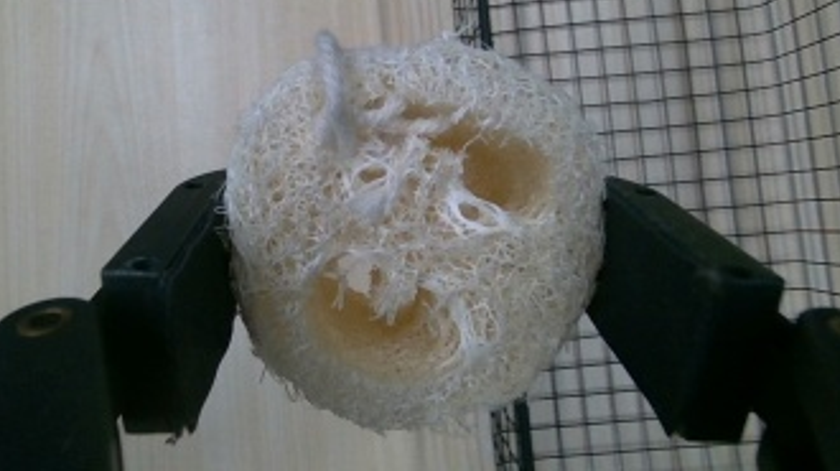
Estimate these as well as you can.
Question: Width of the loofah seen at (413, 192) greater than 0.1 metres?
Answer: No

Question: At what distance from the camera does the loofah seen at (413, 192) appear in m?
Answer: 0.071 metres

